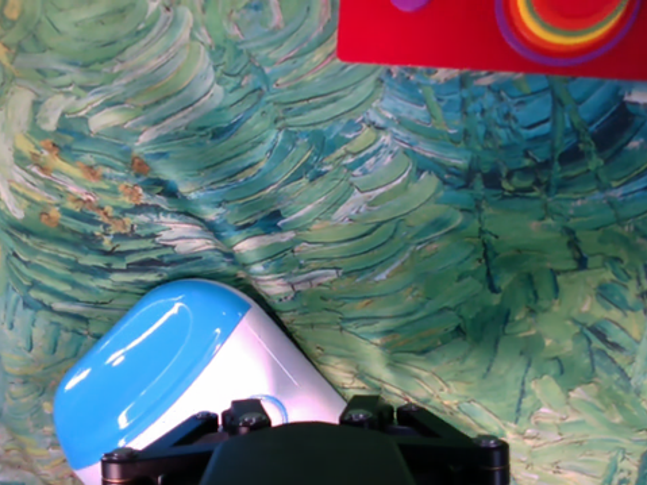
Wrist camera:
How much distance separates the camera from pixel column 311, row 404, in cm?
~30.8 centimeters
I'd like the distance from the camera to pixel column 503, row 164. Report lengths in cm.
~27.5 centimeters
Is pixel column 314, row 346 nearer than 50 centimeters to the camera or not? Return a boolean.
true
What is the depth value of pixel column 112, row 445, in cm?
~33.2 centimeters
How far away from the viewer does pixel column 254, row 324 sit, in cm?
~30.8 centimeters
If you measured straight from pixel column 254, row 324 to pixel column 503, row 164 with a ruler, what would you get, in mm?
~142 millimeters
